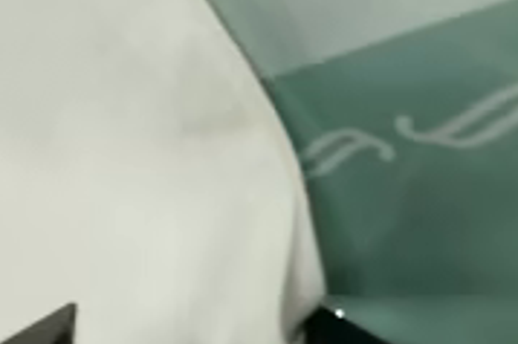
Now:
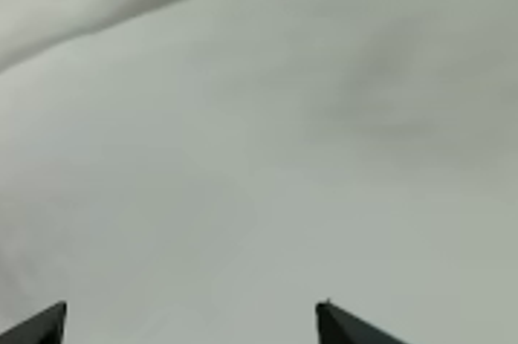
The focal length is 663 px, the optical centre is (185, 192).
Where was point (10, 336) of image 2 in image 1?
on the gripper
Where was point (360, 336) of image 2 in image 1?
on the gripper
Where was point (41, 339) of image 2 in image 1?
on the gripper
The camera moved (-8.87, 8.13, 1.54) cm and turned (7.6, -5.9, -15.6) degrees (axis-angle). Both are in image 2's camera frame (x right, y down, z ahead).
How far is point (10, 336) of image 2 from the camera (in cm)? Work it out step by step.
Match in image 1: it moves with the camera, so can't triangulate
Depth ≈ 16.5 cm
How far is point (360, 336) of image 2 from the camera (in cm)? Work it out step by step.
Match in image 1: it moves with the camera, so can't triangulate
Depth ≈ 16.7 cm
